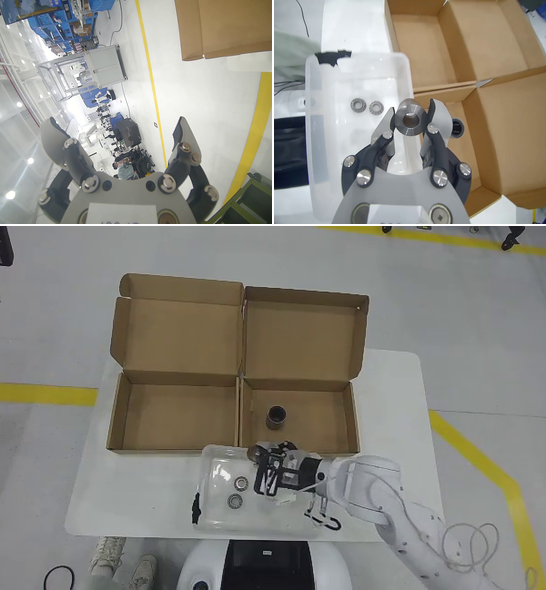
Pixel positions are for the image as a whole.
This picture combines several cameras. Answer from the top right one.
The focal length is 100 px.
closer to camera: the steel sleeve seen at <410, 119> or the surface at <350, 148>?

The steel sleeve seen at <410, 119>

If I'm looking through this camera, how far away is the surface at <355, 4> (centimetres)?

Roughly 31.8 centimetres

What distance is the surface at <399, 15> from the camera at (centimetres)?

Roughly 33.7 centimetres

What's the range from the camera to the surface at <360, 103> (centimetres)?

Roughly 26.8 centimetres

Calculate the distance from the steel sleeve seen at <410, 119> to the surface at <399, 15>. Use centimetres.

Roughly 40.3 centimetres

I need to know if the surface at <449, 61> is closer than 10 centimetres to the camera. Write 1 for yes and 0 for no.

0

